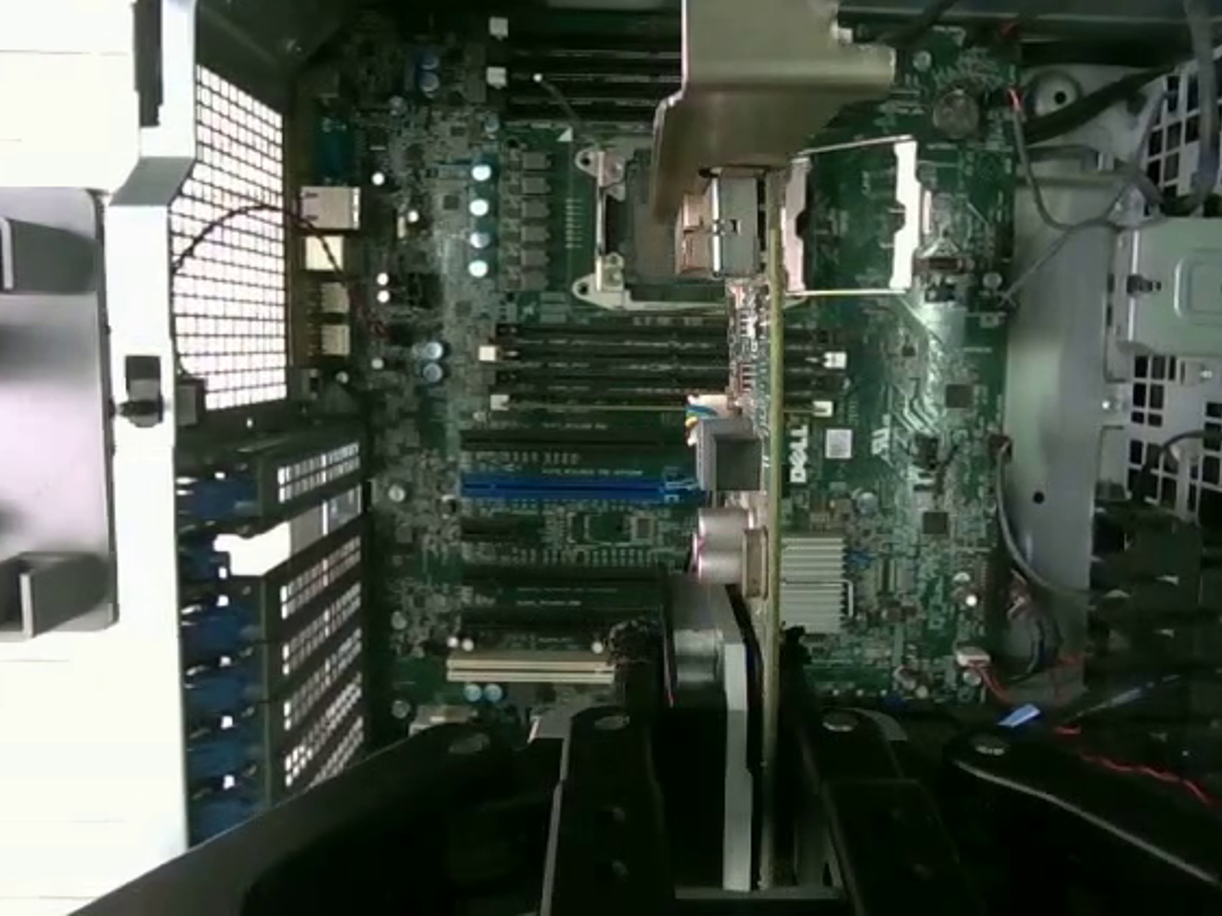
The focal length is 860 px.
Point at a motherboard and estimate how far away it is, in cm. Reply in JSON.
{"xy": [537, 341], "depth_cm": 37.5}
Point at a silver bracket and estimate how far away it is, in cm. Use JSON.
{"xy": [773, 64], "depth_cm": 9.7}
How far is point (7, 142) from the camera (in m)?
0.387
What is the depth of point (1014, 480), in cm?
40.0
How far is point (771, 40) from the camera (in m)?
0.098
